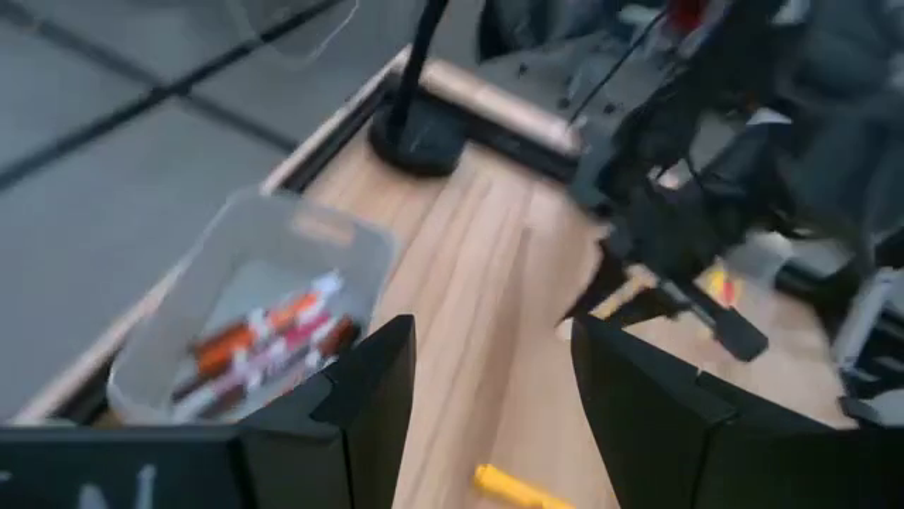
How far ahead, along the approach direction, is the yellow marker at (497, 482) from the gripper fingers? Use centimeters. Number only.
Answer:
17.8
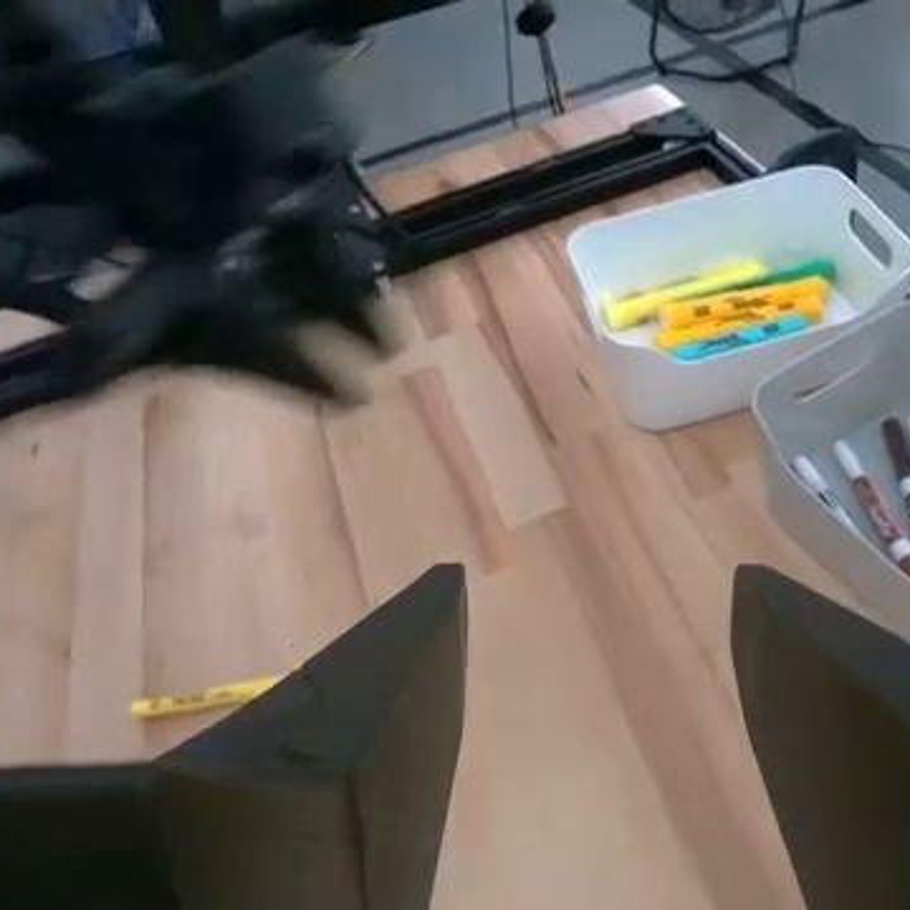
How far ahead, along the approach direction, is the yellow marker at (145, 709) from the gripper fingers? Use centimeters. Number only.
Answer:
28.2
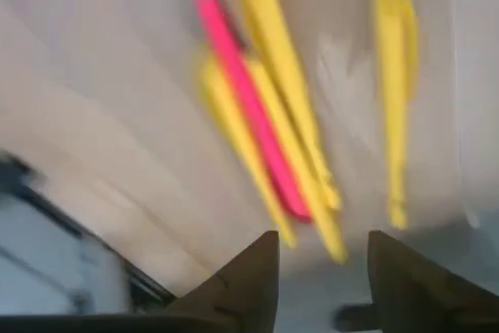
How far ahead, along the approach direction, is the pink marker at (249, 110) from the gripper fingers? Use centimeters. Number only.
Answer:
7.7
